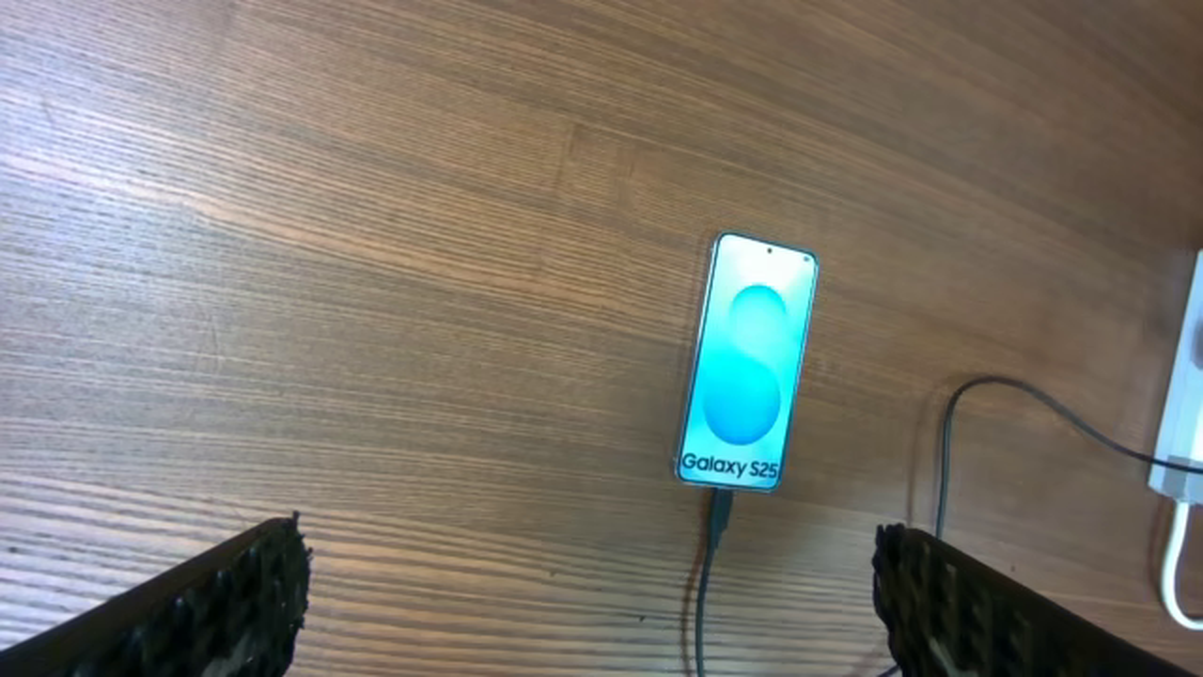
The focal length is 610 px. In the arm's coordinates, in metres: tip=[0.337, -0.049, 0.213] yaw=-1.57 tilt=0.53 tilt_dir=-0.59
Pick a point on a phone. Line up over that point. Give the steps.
Phone: pixel (758, 301)
Going straight down, the gripper lands at: (461, 395)
Gap right in the image ≈ 0.170 m
Gap up in the image ≈ 0.052 m
Image right, in the arm's axes = (cos(yaw), sin(yaw)) = (cos(-1.57), sin(-1.57)) = (0.001, -1.000)
Image up, in the arm's axes = (-sin(yaw), cos(yaw)) = (1.000, 0.001)
Move = gap right × image right + gap up × image up = 0.170 × (0.001, -1.000) + 0.052 × (1.000, 0.001) = (0.052, -0.170) m
New position = tip + move = (0.337, -0.049) + (0.052, -0.170) = (0.389, -0.219) m
Distance to move = √(0.052² + (-0.170)²) = 0.178 m
Already lined up (within 0.02 m)? 0.178 ≥ 0.02, so no
